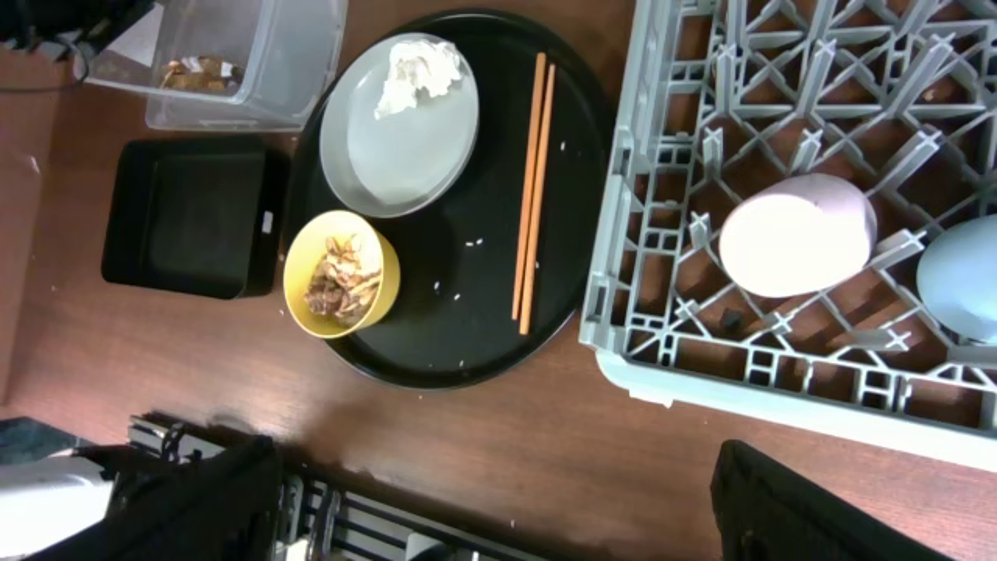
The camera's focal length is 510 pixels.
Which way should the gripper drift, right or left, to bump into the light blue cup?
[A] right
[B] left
A
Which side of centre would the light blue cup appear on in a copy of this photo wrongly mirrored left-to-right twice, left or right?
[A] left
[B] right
B
